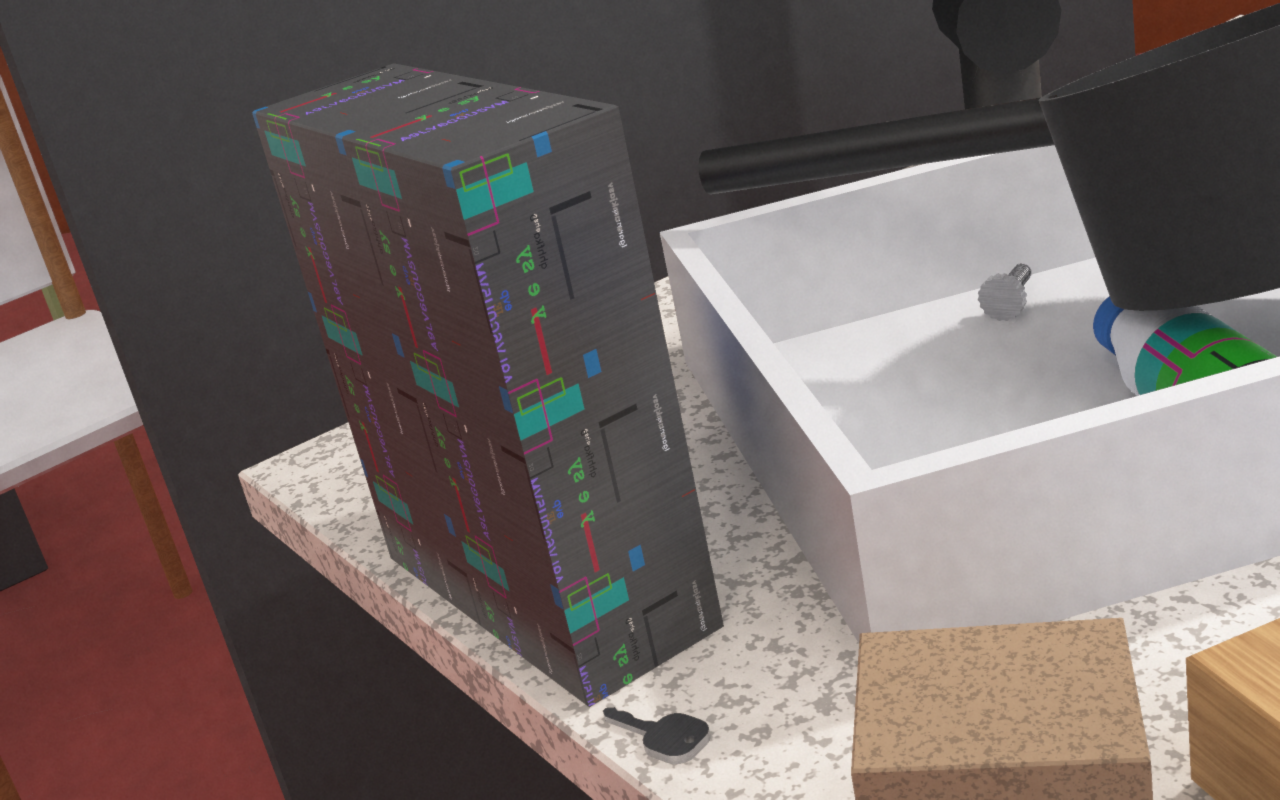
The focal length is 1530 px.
How much distance separates the camera from the key at pixel (665, 734)?
Answer: 534 millimeters
How much distance separates the camera from the box at pixel (502, 360)?
Answer: 500 millimeters
How much distance separates the camera from the bolt at pixel (1005, 293)?
Answer: 772 millimeters
